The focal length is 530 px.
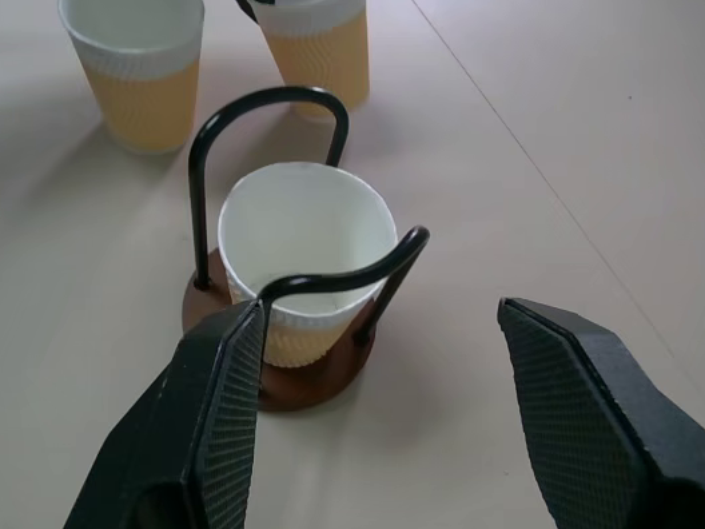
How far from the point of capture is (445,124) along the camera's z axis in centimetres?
40.1

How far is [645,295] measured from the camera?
0.362 metres

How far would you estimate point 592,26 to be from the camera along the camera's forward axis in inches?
20.14

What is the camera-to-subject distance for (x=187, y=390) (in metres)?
0.068

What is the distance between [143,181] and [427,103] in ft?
0.718

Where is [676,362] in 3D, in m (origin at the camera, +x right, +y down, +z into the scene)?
(0.204, 0.062, 0.342)

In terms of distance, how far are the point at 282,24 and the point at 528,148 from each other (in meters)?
0.206

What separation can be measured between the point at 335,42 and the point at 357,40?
0.059 ft

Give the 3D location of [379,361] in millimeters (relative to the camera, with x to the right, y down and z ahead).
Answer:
(15, 54, 296)

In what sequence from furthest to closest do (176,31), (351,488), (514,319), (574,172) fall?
(574,172), (176,31), (351,488), (514,319)

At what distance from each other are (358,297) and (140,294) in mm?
139

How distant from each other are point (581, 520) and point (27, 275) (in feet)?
0.950

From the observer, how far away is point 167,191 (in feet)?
1.048

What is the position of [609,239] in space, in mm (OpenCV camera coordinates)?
(180, -18, 379)

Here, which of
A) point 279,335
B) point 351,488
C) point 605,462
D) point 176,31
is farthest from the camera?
point 176,31

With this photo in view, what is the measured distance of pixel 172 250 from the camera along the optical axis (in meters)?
0.302

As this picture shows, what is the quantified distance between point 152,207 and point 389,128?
17.6cm

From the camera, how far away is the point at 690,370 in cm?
34.2

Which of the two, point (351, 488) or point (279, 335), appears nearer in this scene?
point (279, 335)

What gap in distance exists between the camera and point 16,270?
0.901 ft

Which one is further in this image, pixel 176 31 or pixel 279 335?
pixel 176 31

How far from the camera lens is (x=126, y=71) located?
269 millimetres
